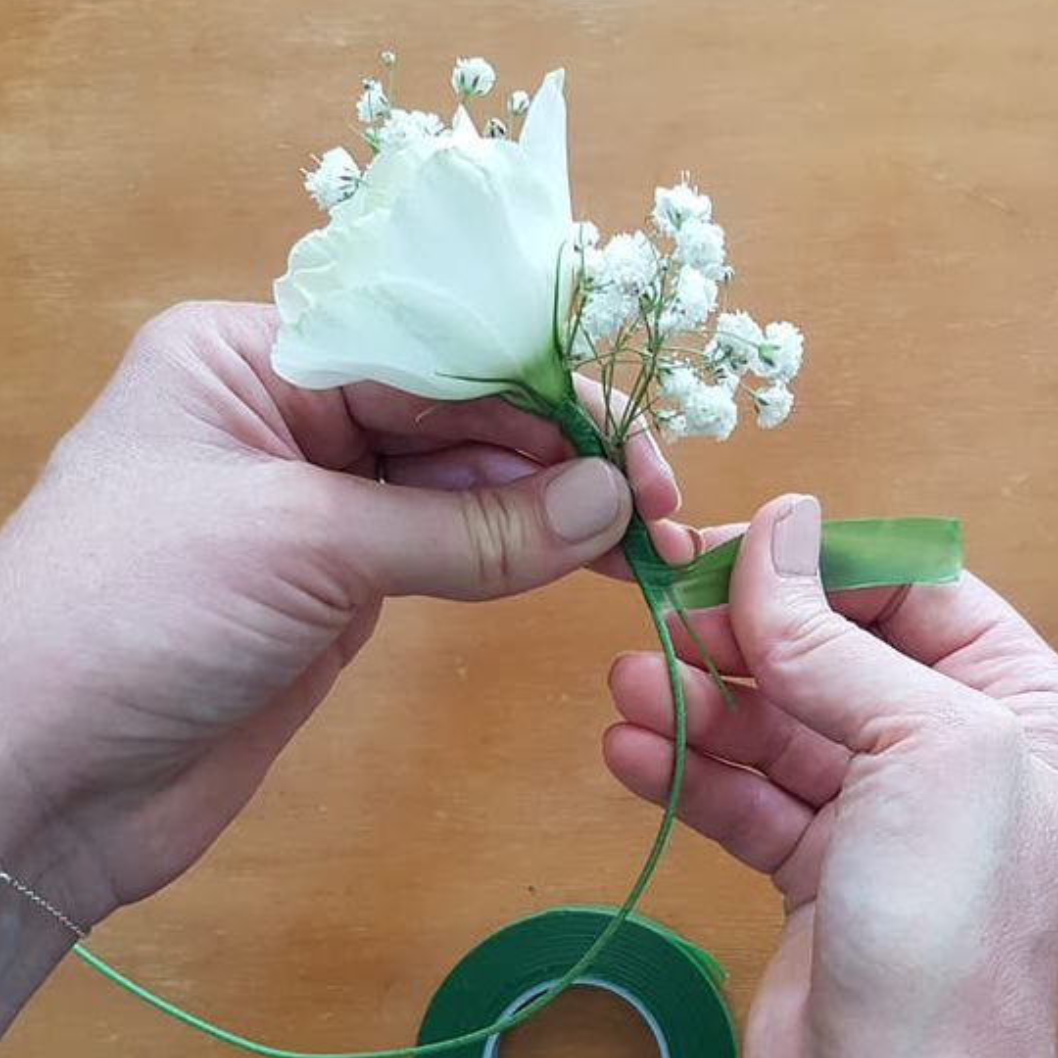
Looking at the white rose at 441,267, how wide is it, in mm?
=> 62
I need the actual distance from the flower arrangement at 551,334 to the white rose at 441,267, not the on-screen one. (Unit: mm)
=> 33
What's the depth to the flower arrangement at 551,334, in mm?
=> 397
